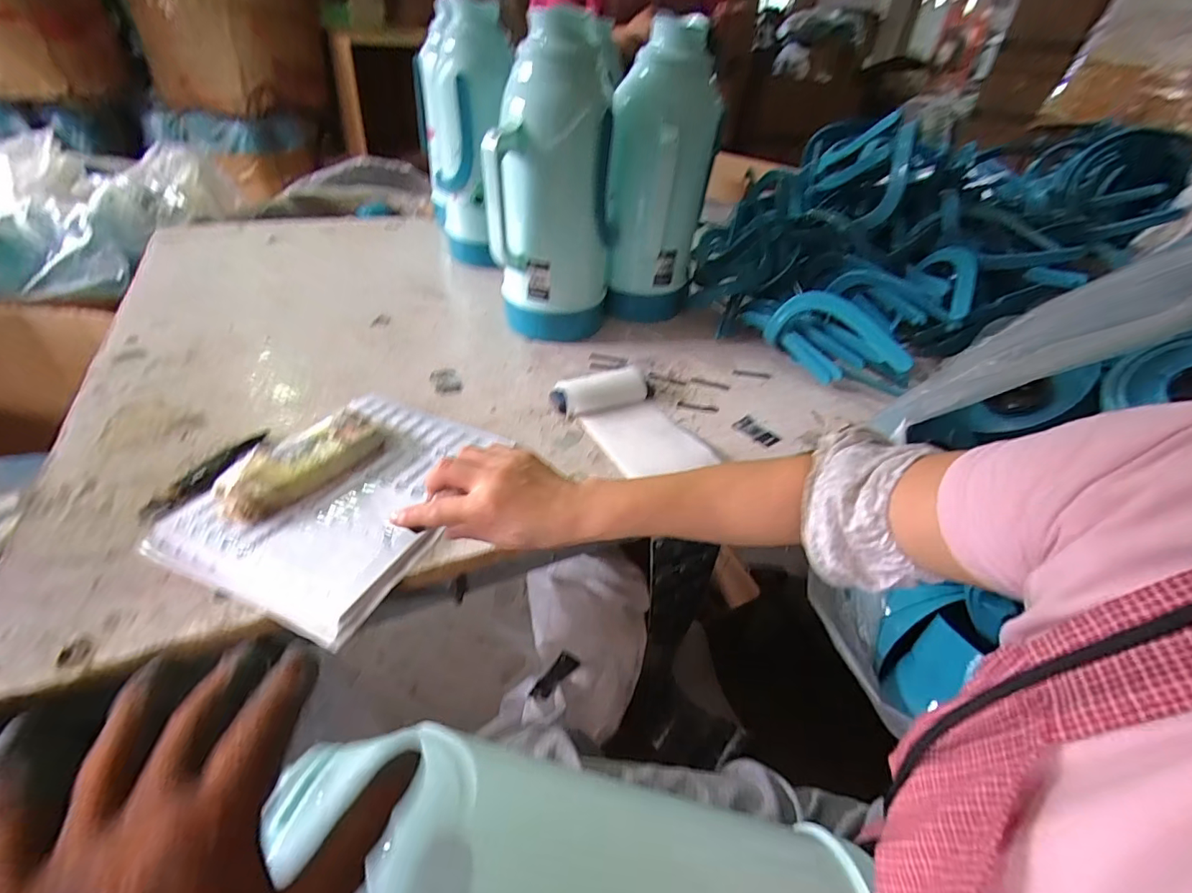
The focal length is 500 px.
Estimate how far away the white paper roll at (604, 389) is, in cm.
62.9
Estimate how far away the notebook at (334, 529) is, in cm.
47.8
